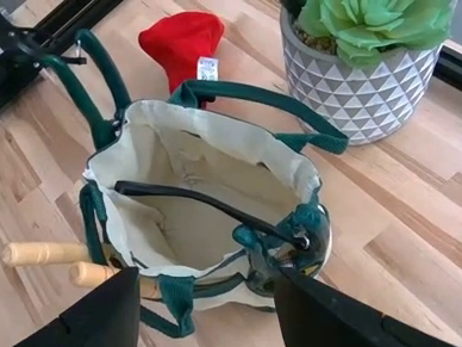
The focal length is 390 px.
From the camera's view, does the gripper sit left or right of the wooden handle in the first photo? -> Right
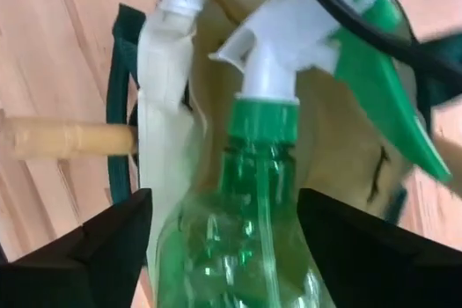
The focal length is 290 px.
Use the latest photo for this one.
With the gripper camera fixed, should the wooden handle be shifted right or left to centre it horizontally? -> Right
